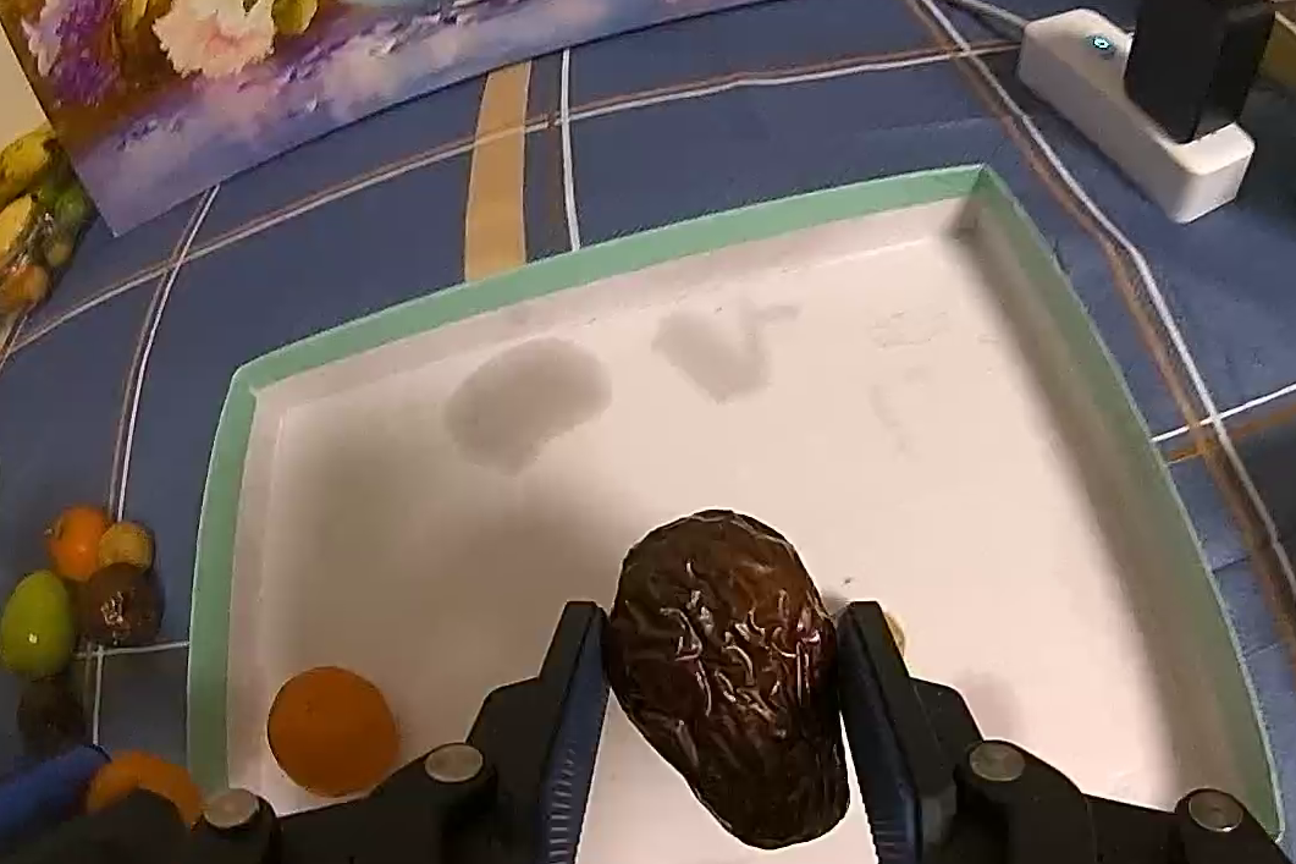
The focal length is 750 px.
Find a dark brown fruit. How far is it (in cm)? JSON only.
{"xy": [721, 629], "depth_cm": 10.5}
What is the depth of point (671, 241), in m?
0.247
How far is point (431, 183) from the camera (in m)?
0.320
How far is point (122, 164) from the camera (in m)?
0.346
